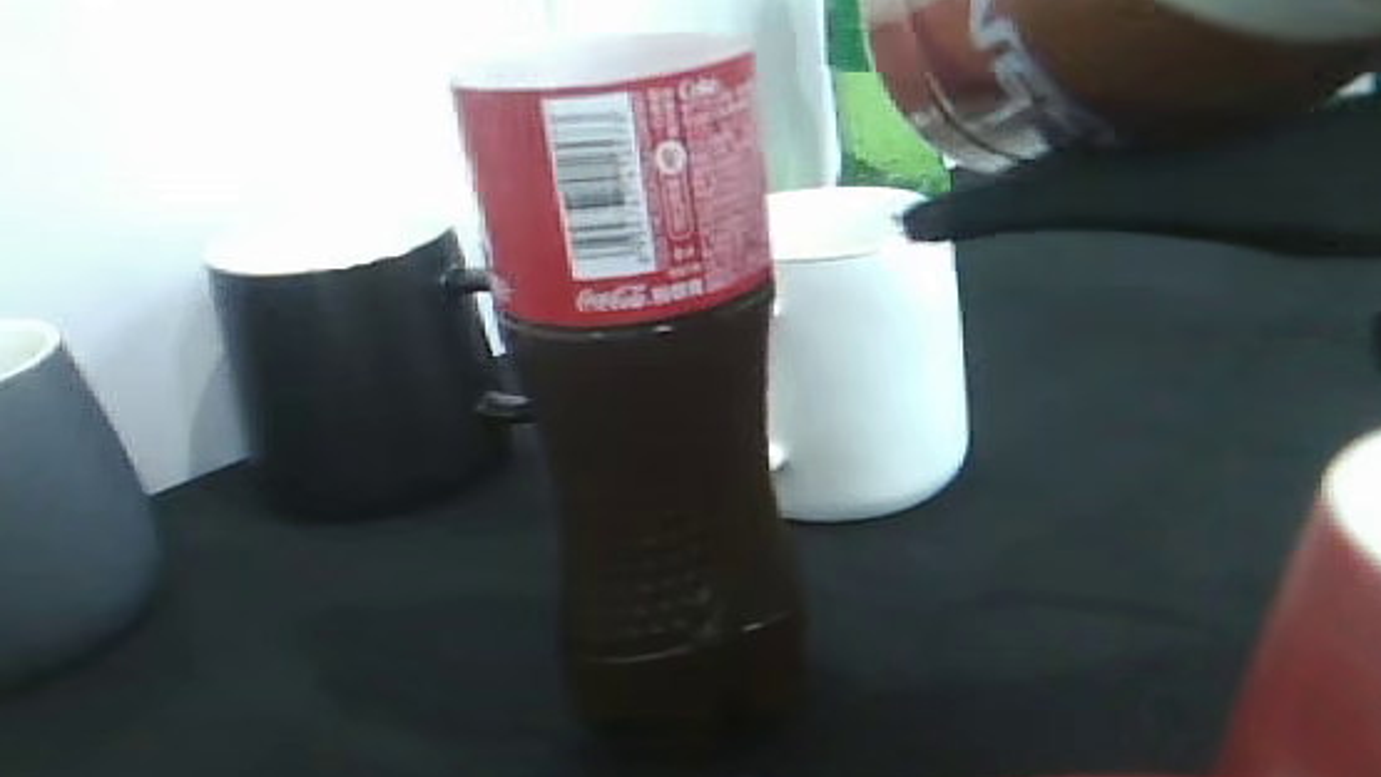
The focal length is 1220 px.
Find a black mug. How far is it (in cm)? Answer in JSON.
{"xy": [352, 367], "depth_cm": 39.1}
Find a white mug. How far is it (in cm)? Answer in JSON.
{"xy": [859, 354], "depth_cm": 35.6}
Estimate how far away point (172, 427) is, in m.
0.445
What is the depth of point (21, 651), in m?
0.326
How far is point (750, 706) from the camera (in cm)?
28.1
